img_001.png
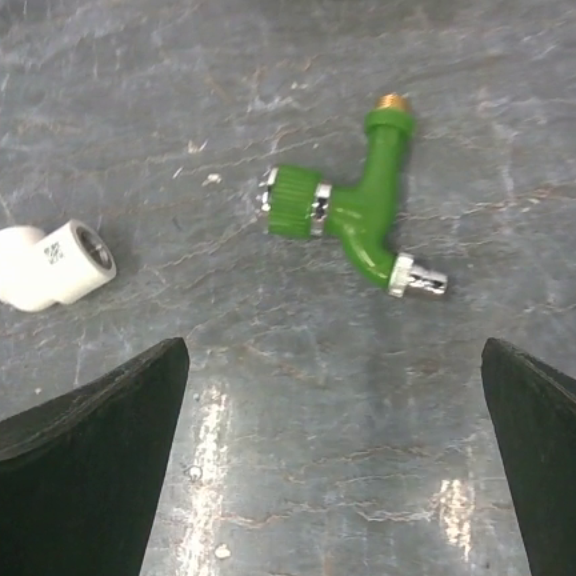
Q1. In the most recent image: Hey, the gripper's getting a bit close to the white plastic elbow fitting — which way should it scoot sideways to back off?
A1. right

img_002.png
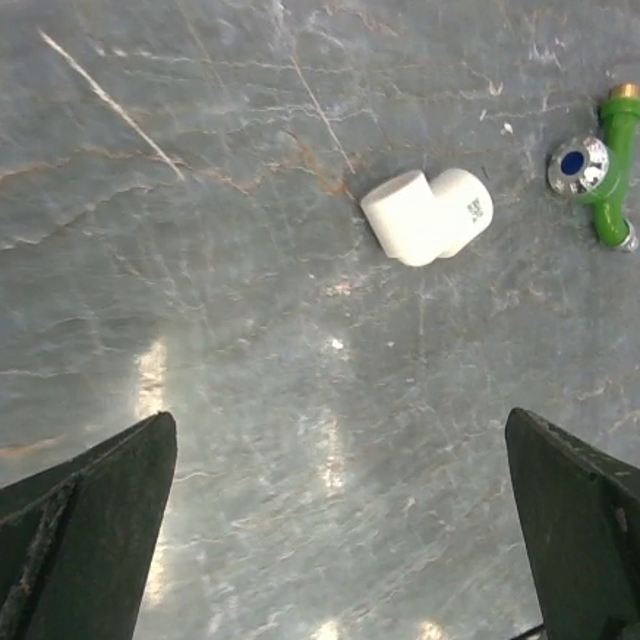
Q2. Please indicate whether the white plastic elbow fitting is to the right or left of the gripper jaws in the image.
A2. right

